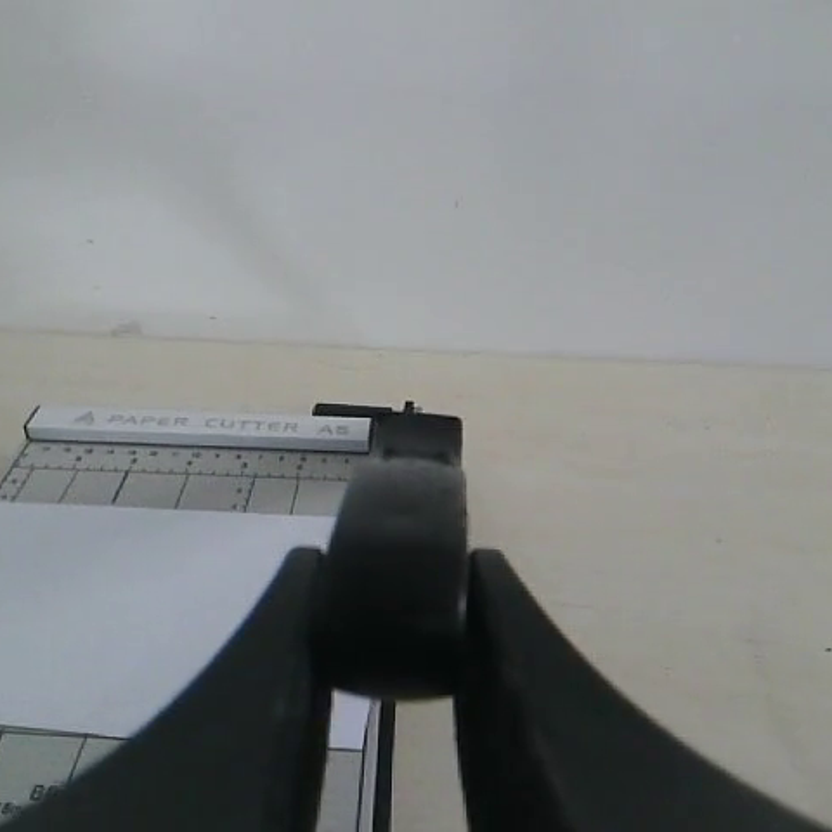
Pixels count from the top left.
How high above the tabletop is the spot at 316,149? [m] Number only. 0.134
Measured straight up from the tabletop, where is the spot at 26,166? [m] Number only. 0.116
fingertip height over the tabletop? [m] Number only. 0.196
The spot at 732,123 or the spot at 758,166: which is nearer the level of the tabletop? spot at 758,166
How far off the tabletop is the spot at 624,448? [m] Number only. 0.000
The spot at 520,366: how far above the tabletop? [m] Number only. 0.000
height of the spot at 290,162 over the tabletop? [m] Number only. 0.126
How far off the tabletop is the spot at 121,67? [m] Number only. 0.174
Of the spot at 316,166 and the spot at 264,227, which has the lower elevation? spot at 264,227
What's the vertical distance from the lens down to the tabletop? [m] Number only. 0.289
